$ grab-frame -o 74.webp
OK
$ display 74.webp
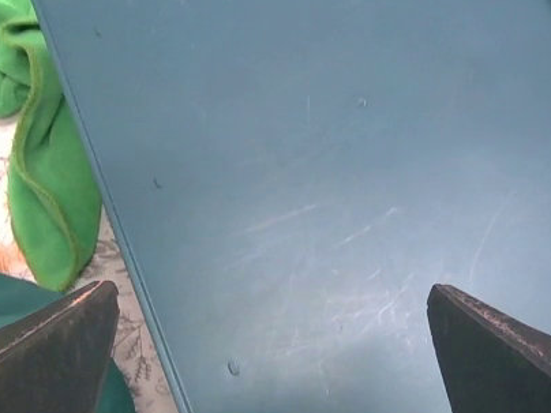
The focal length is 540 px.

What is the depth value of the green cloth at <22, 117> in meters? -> around 0.353 m
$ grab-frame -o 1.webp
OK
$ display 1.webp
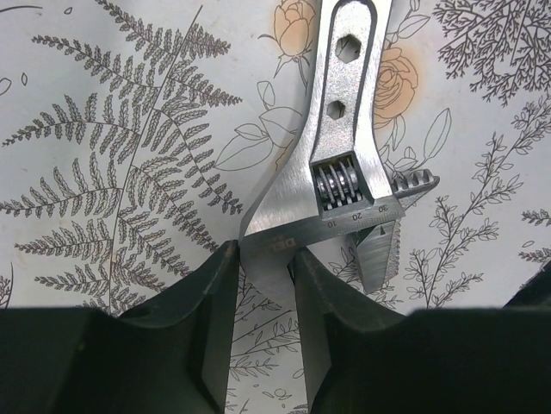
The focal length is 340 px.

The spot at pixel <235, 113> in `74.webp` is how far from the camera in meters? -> around 0.228 m
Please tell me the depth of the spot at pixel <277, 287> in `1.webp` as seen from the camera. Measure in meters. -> around 0.148 m
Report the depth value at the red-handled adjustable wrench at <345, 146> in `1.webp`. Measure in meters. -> around 0.124 m
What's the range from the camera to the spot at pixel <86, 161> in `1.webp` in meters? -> around 0.137 m
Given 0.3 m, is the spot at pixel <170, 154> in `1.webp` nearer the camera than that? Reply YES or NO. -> YES
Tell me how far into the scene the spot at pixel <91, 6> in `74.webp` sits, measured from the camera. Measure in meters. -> around 0.247 m
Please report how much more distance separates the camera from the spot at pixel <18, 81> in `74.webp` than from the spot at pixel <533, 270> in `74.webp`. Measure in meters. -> around 0.176 m
